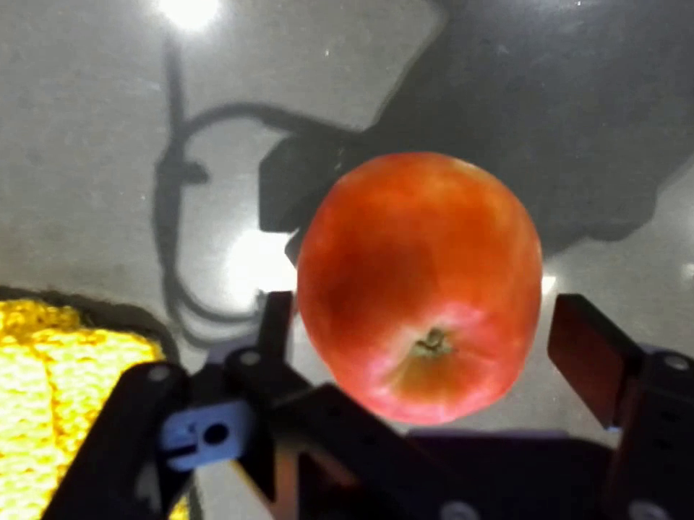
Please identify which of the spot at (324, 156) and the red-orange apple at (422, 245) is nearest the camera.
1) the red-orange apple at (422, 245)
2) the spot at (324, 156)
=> 1
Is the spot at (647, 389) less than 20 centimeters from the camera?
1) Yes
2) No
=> 1
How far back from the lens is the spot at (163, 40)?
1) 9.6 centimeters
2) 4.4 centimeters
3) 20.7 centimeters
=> 3
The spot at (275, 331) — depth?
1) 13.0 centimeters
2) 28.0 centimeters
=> 1
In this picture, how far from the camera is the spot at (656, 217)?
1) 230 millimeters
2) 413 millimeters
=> 1
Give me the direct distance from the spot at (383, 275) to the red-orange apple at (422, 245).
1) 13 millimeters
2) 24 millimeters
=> 1
